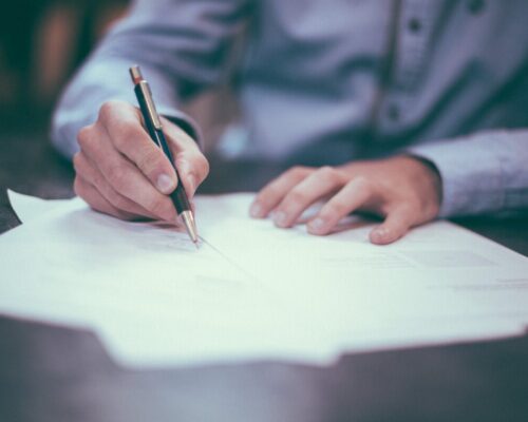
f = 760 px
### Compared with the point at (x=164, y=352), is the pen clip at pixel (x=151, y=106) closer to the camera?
Nope.

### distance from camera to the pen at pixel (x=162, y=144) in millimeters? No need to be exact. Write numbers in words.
Five hundred twenty-two millimetres.

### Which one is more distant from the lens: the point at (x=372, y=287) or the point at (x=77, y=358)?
The point at (x=372, y=287).

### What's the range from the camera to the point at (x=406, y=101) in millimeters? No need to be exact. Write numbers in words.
Seven hundred eighty-seven millimetres.

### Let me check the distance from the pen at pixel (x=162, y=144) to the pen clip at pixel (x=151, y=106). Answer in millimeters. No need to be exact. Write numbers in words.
Thirty-two millimetres.

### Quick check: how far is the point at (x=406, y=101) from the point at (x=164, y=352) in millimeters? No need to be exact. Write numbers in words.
Four hundred ninety-three millimetres.

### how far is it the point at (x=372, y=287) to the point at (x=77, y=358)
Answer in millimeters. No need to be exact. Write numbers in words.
One hundred seventy-five millimetres.

